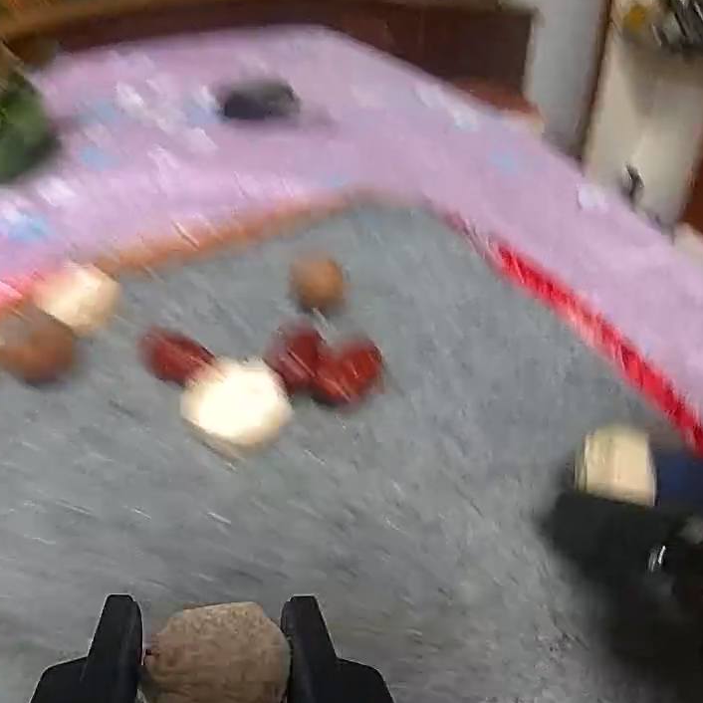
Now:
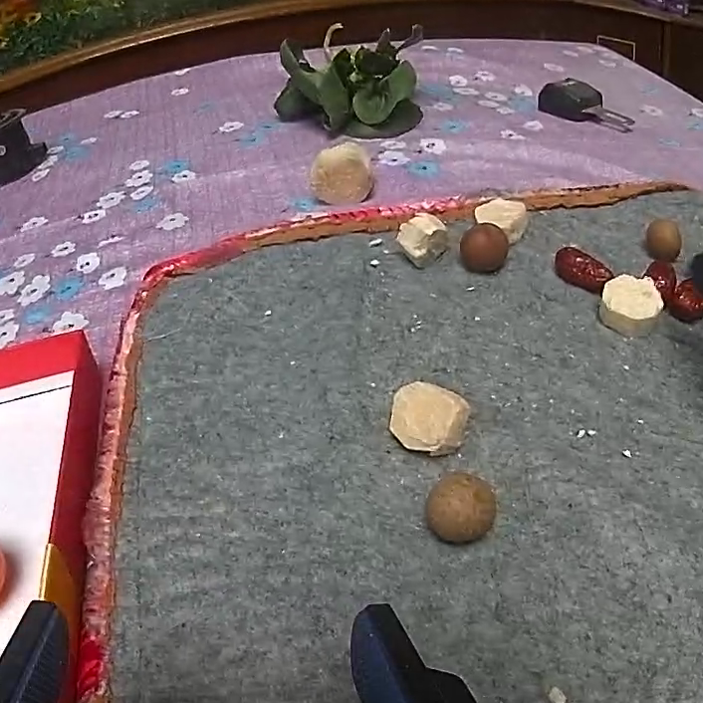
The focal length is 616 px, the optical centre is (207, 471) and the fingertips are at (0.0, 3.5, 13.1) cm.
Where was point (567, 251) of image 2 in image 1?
[154, 336]
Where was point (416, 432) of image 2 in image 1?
out of view
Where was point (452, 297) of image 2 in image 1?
out of view
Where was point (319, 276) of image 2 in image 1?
out of view
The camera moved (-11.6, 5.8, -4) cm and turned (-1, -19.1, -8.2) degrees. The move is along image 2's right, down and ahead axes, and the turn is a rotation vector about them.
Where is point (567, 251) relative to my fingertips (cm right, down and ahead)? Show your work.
Same point in image 1: (154, 336)
Lens distortion: too large to triangulate
Estimated depth ≈ 25.0 cm
Right of the camera ≈ 17.6 cm
Down from the camera ≈ -10.8 cm
Offset = (right, down, depth) - fingertips = (17.6, -10.8, 25.0) - (0.0, 3.5, 13.1) = (17.6, -14.3, 11.9) cm
If I closed now, would that point be between the fingertips? no
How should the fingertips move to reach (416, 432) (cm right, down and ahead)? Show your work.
Same point in image 1: out of view, so can't triangulate
Estimated depth ≈ 20.5 cm
Right of the camera ≈ 7.3 cm
Down from the camera ≈ -1.3 cm
Offset = (right, down, depth) - fingertips = (7.3, -1.3, 20.5) - (0.0, 3.5, 13.1) = (7.3, -4.8, 7.4) cm
If I closed now, would that point be between the fingertips? no
